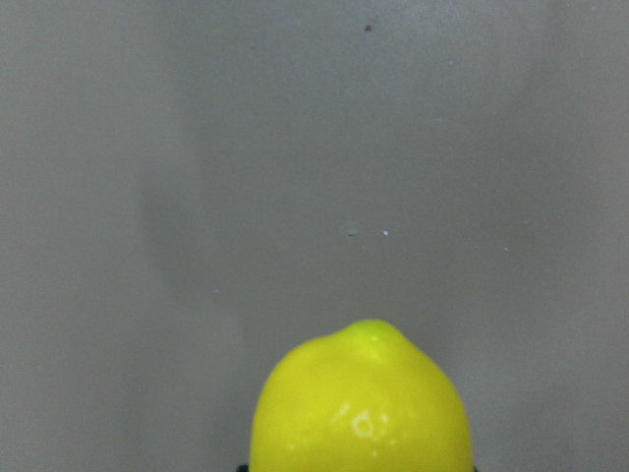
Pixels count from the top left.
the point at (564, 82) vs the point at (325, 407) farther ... the point at (564, 82)
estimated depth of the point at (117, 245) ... 22.8 cm
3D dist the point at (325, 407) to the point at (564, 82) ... 17.4 cm
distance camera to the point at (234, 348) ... 22.6 cm
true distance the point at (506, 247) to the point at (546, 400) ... 7.5 cm
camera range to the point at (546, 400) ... 21.2 cm
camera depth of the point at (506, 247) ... 21.0 cm
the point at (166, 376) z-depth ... 23.1 cm
